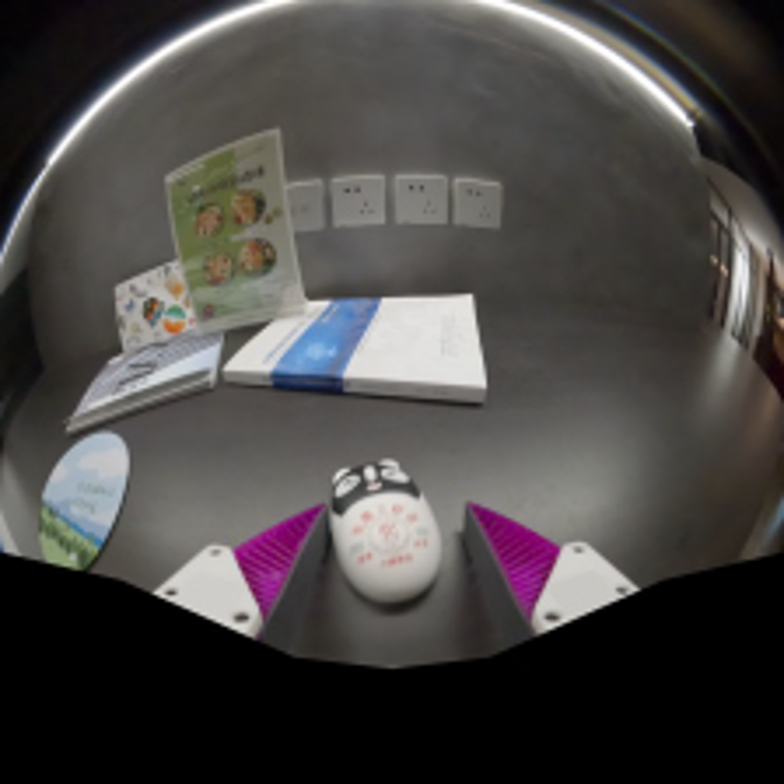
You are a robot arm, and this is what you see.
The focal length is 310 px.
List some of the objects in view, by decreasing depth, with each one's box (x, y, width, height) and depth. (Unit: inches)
- white wall socket: [455, 178, 49, 50]; 17.5 in
- white patterned card: [116, 262, 80, 92]; 17.4 in
- white wall socket: [396, 175, 52, 49]; 17.1 in
- white wall socket: [332, 175, 53, 53]; 17.0 in
- white wall socket: [287, 178, 39, 53]; 16.4 in
- green menu sign: [164, 130, 144, 202]; 14.1 in
- stacked booklet: [224, 294, 262, 108]; 13.7 in
- white wall socket: [154, 546, 108, 91]; 2.7 in

